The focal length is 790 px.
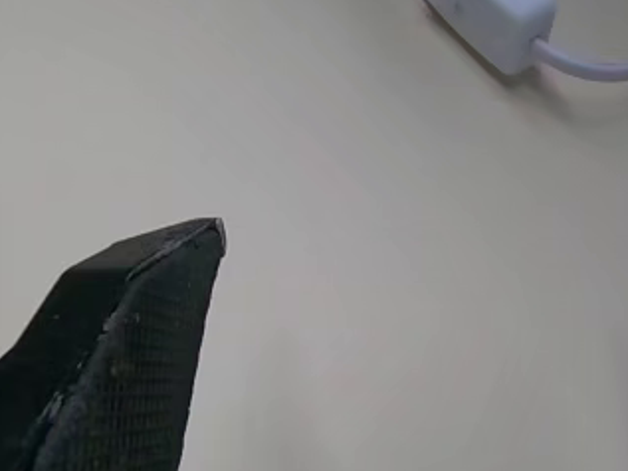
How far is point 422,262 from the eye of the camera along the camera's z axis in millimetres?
199

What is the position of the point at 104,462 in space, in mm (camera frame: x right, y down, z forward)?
(-18, 19, 71)

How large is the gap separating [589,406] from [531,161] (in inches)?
2.65

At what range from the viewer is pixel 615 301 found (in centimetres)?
19.5

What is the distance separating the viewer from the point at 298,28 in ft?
0.744

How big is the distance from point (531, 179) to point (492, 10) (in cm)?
4.7

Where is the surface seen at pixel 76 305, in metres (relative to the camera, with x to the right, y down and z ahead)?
(-0.021, 0.006, 0.076)

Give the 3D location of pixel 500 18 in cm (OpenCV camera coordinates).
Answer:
(5.0, -5.8, 20.1)

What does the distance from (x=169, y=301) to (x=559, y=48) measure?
0.582 feet

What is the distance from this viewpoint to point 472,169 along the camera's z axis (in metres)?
0.210

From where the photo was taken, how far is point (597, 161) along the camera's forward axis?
0.211 m

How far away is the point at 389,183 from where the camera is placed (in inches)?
8.18

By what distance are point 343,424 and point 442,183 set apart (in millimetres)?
69

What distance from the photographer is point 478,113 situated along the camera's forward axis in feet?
0.713

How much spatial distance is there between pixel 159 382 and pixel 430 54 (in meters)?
0.164

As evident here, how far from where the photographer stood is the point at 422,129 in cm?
21.5

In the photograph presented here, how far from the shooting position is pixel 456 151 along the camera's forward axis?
0.212 meters
